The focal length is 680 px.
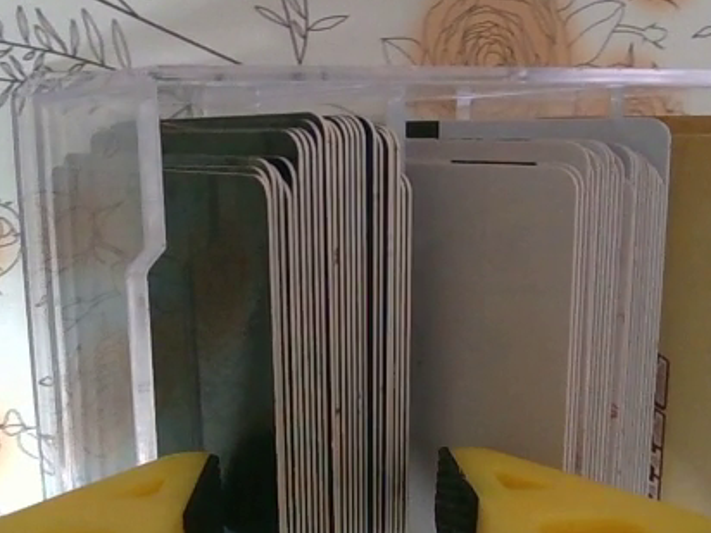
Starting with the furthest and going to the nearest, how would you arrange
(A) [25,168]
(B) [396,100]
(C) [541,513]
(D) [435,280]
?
(B) [396,100]
(A) [25,168]
(D) [435,280]
(C) [541,513]

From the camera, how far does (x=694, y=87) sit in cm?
18.1

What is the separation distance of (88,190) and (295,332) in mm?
62

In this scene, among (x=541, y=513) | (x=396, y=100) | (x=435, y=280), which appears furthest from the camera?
(x=396, y=100)

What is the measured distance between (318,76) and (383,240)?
0.063 m

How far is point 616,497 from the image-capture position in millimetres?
77

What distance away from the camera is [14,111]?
4.62 inches

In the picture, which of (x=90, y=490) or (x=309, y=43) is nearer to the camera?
(x=90, y=490)

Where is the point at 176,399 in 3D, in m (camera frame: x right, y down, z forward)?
(-0.027, 0.020, 0.101)

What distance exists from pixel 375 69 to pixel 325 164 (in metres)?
0.069

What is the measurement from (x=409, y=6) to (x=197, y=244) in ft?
0.271

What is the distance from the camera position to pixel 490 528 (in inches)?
2.82

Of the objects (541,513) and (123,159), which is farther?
(123,159)

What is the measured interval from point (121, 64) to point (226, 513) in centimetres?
8.2

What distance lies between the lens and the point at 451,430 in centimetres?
9.9

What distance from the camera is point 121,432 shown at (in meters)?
0.127

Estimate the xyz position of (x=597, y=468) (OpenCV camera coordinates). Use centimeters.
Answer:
(3.4, 2.8, 9.7)

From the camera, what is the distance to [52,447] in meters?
0.132

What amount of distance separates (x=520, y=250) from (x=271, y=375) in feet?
0.118

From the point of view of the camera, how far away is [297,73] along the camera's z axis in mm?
137

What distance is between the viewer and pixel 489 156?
94 millimetres

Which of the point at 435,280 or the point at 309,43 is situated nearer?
the point at 435,280

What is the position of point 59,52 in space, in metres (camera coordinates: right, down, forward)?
(-0.054, -0.039, 0.118)
